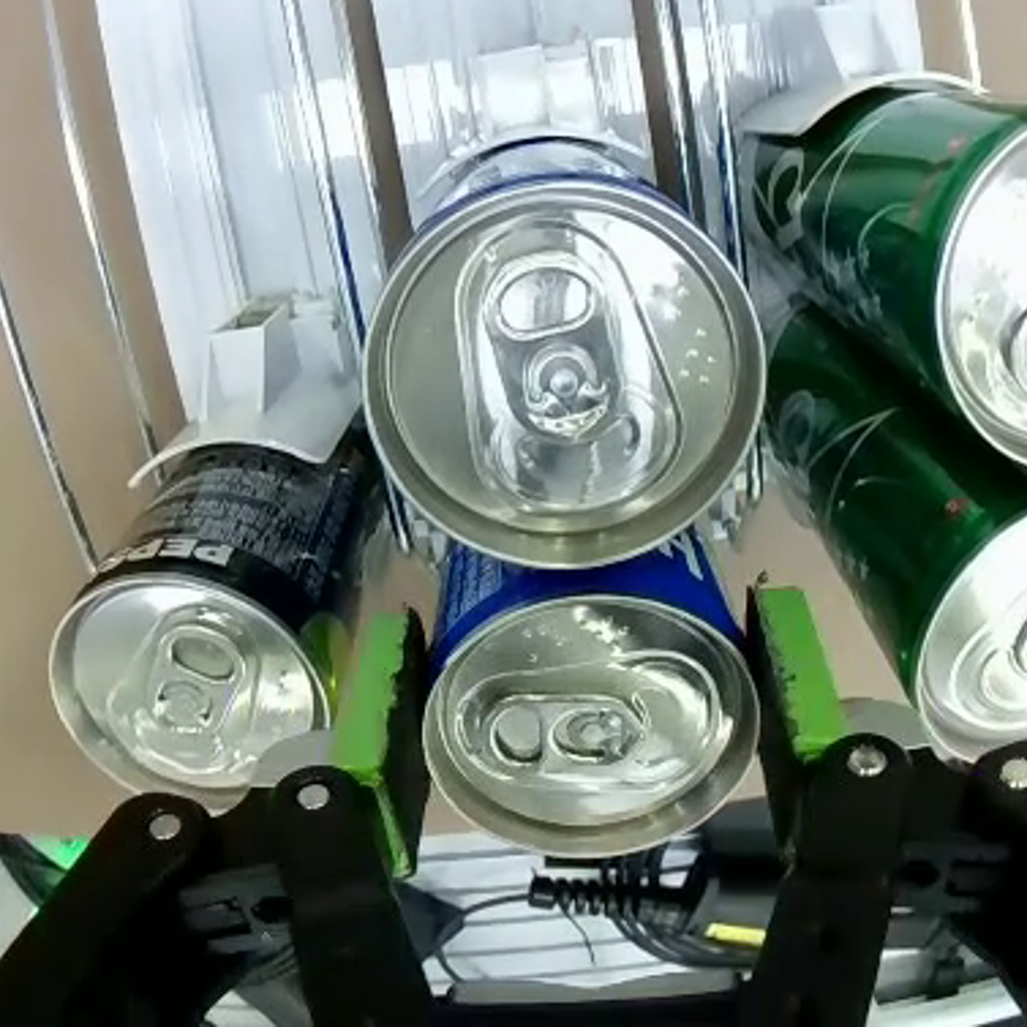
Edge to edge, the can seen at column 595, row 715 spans 5 cm.
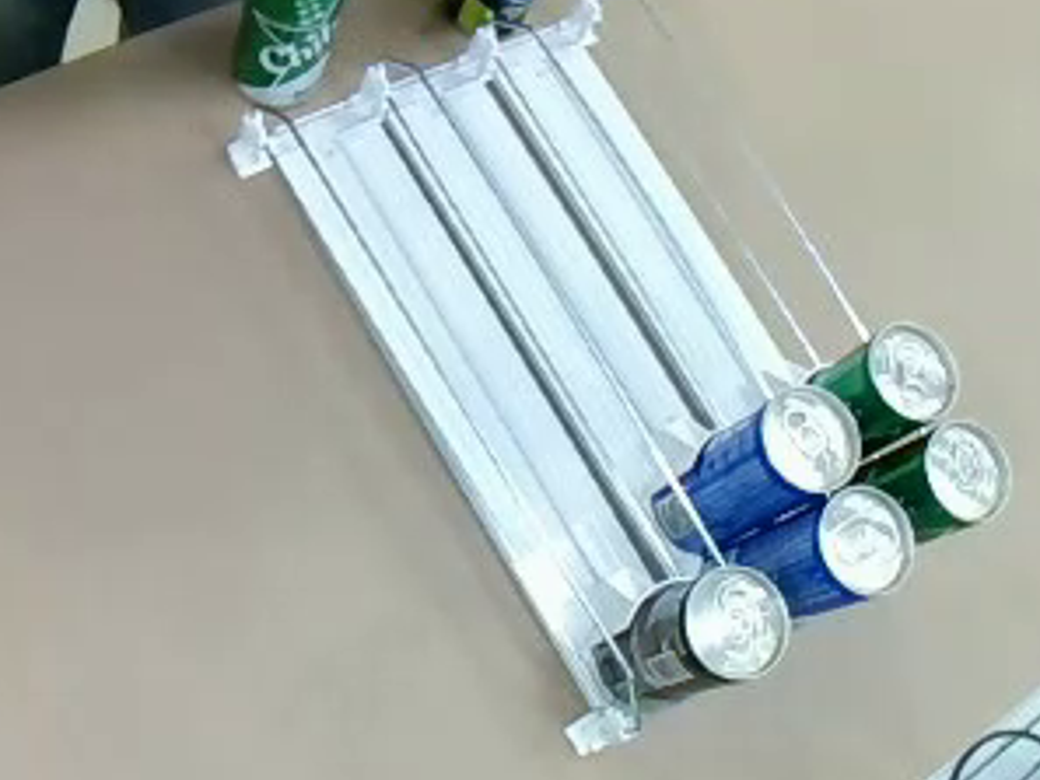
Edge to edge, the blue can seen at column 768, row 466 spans 5 cm.
